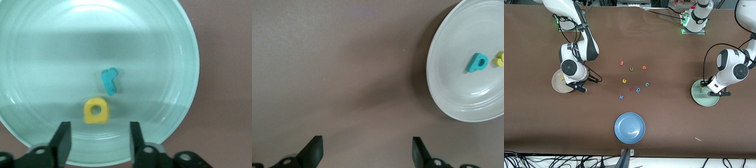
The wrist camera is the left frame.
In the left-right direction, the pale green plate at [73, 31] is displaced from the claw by 0.027 m to the left.
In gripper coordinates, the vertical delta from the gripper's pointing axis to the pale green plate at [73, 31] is 0.082 m up.
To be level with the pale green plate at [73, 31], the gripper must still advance 0.038 m.
